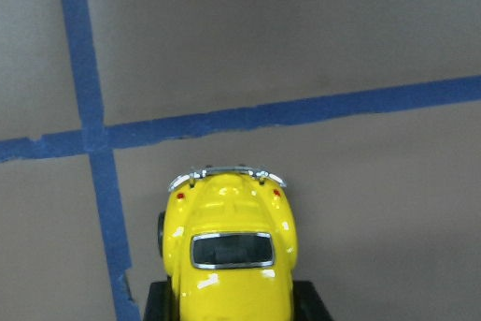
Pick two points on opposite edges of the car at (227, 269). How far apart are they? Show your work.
Actual size ≈ 4.5 cm
Edge pixels: (165, 269), (291, 269)
Size in pixels = 291 - 165 = 126 px
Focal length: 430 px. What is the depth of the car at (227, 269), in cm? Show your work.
Depth = focal length × actual size / size in pixels = 430 × 4.5 / 126 = 15.4 cm
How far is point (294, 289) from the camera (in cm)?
14.9
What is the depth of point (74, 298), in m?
0.18
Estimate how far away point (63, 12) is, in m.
0.17
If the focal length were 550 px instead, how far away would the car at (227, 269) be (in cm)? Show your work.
Depth = focal length × actual size / size in pixels = 550 × 4.5 / 126 = 19.6 cm
